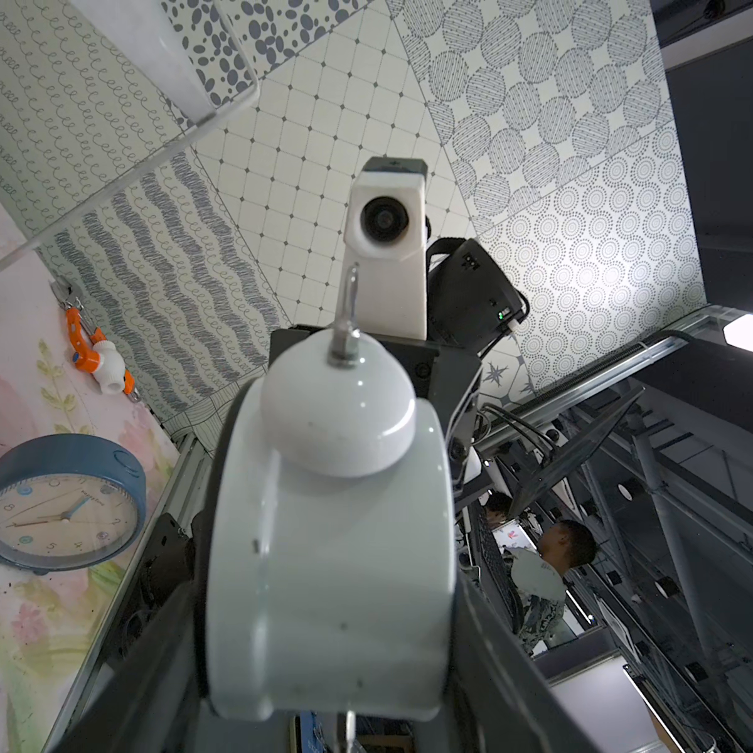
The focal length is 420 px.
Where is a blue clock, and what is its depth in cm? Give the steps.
Location: (58, 513)
Edges: (34, 571), (95, 436)
Size in the image = √((95 − 34)² + (571 − 436)²) = 148 px
Physical size ≈ 13.2 cm
Depth = focal length × physical size / size in the image = 420 × 13.2 / 148 = 37.5 cm
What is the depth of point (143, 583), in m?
0.471
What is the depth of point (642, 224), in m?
0.715
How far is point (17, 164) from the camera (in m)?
0.643
